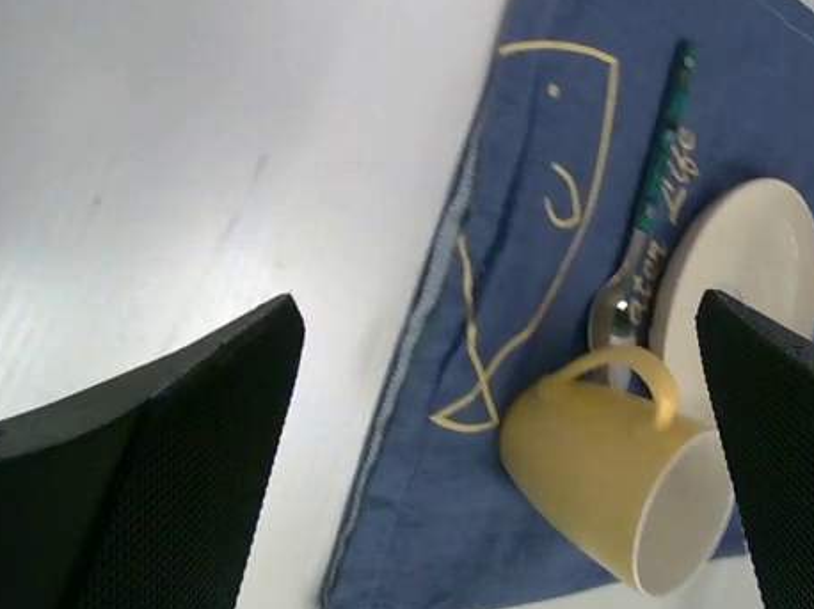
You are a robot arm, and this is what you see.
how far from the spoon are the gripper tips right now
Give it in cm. 25.5 cm.
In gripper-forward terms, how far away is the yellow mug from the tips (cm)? 2.8 cm.
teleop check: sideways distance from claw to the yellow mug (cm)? 5.2 cm right.
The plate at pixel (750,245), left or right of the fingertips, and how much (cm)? 17.8 cm right.
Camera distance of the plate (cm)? 49.5 cm.
